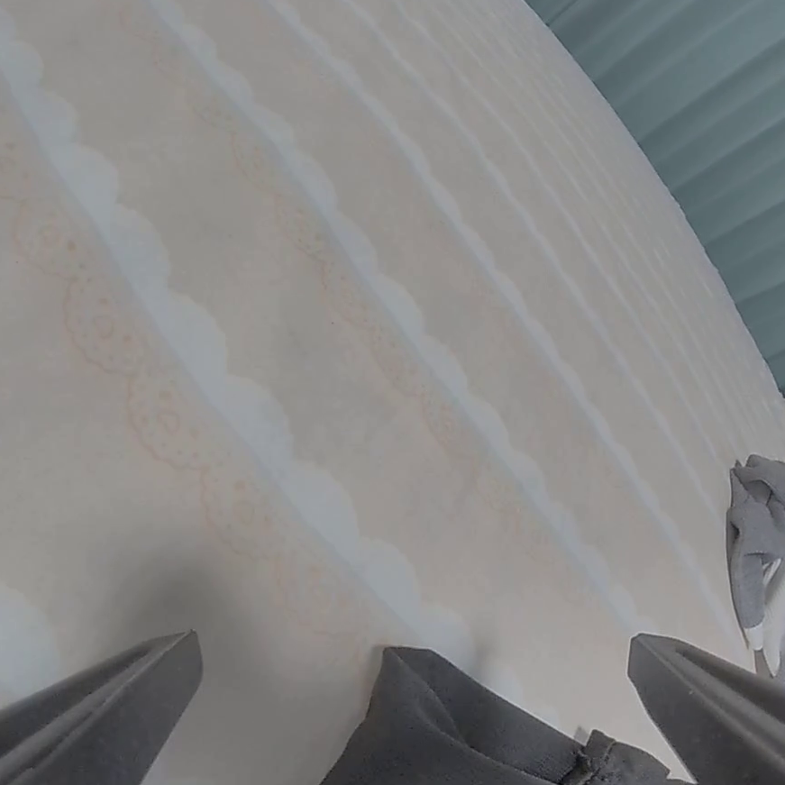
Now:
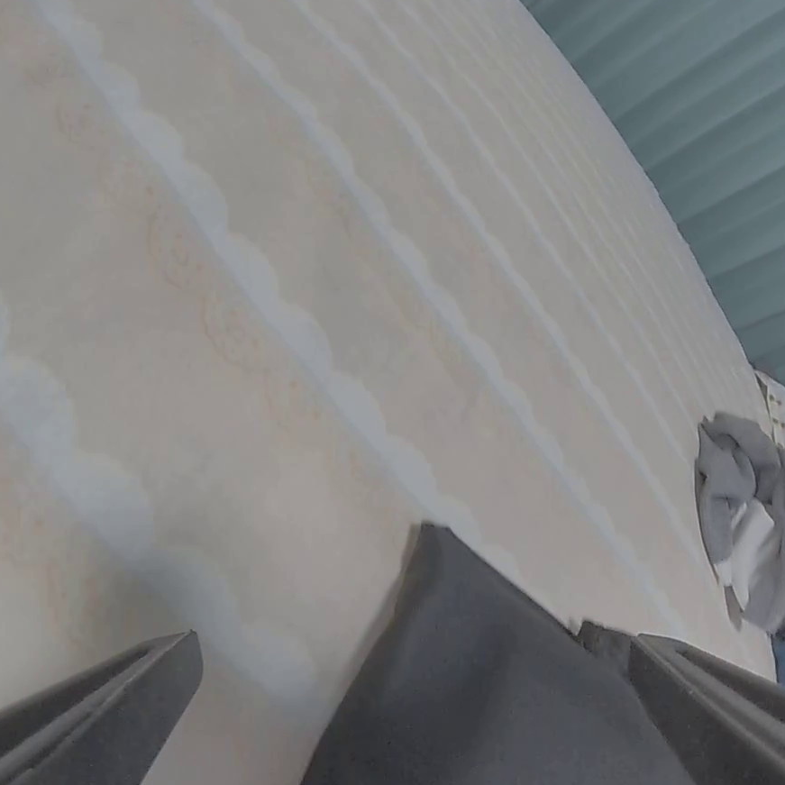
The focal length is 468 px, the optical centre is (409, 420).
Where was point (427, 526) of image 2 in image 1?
[397, 655]
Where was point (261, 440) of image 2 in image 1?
[194, 558]
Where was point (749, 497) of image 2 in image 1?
[783, 551]
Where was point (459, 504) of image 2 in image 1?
[448, 613]
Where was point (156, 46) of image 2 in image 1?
[107, 70]
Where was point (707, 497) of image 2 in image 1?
[739, 554]
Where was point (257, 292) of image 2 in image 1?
[198, 367]
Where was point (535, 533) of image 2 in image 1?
[542, 633]
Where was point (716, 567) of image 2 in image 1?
[747, 632]
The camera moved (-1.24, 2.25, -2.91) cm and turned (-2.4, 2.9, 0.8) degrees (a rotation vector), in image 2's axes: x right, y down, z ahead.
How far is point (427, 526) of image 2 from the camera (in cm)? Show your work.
In image 1: (397, 655)
Lens distortion: too large to triangulate
Estimated depth ≈ 15.4 cm
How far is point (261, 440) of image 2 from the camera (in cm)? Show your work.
In image 1: (194, 558)
Lens distortion: too large to triangulate
Estimated depth ≈ 12.6 cm
